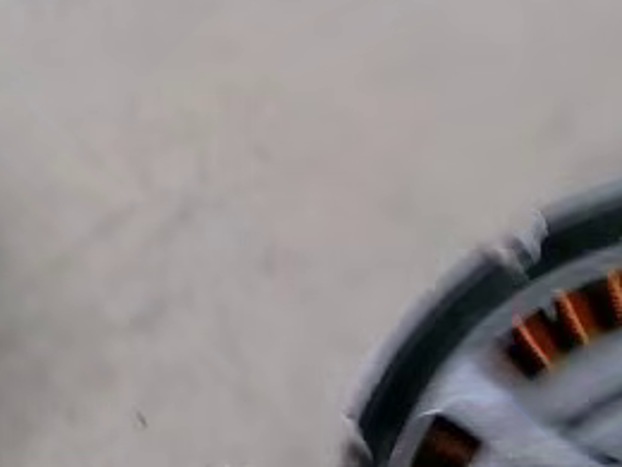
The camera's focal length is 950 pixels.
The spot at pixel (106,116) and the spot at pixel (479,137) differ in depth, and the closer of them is the spot at pixel (479,137).
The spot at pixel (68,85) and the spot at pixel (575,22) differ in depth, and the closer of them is the spot at pixel (575,22).
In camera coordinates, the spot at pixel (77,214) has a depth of 18.3 cm.
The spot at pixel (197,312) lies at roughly 16.6 cm from the camera.
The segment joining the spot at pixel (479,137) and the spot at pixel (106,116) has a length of 7.5 cm.
